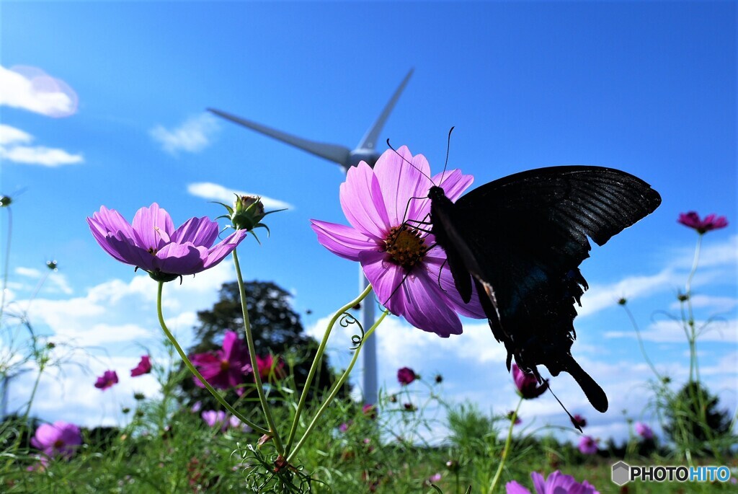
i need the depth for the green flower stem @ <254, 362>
Roughly 27.5 cm.
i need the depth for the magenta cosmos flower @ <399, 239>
Roughly 33.7 cm.
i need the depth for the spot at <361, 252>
Roughly 31.9 cm.
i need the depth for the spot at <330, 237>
Roughly 31.9 cm.
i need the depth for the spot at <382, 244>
Roughly 33.6 cm.
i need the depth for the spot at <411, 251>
Roughly 33.5 cm.
